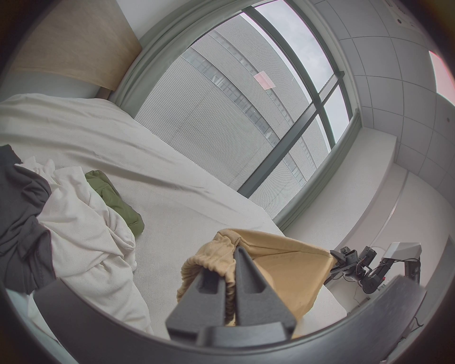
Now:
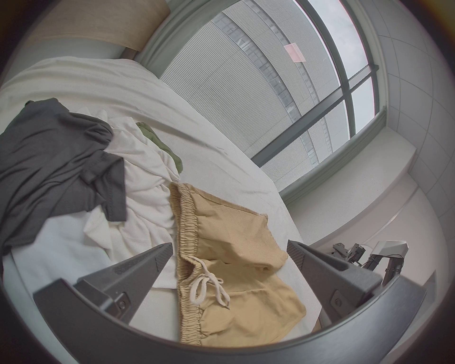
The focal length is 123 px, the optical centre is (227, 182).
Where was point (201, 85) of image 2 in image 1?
[177, 123]
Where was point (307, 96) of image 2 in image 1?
[281, 119]
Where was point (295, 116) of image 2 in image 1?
[274, 141]
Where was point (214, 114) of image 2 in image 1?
[193, 151]
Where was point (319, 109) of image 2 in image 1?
[296, 129]
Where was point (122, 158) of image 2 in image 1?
[48, 230]
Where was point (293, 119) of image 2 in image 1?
[273, 144]
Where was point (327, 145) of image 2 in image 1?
[309, 160]
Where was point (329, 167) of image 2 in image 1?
[318, 182]
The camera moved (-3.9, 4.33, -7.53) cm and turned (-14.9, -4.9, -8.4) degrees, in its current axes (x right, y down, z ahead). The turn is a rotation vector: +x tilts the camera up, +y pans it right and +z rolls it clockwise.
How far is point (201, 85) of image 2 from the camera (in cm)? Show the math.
In image 1: (177, 123)
Lens distortion: too large to triangulate
Estimated depth ≈ 91.6 cm
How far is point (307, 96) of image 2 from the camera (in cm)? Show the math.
In image 1: (281, 119)
Lens distortion: too large to triangulate
Estimated depth ≈ 108.8 cm
